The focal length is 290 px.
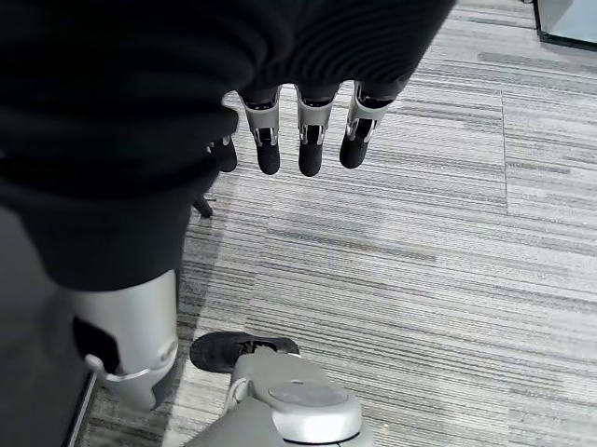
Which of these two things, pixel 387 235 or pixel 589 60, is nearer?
pixel 387 235

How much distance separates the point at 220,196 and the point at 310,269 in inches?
9.61

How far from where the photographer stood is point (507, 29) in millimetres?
702

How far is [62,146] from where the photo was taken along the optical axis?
4.9 centimetres

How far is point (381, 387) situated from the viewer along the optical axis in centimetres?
49.4

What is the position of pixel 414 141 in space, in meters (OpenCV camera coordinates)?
(0.274, -0.208, 0.623)

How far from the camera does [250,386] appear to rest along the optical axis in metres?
0.20

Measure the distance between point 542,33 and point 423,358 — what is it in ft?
2.68

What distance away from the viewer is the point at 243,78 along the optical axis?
6.5 cm

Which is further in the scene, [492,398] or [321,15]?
[492,398]

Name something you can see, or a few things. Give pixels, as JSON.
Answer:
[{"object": "striped grey floor", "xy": [449, 279]}]

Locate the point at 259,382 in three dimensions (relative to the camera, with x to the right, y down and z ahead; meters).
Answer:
(-0.018, 0.103, 0.209)

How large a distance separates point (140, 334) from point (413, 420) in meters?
0.54

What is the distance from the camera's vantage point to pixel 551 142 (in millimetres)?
602

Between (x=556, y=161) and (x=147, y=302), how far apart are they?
0.79m

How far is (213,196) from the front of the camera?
2.034 feet

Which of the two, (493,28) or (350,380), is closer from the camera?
(350,380)

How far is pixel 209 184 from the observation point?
77 millimetres
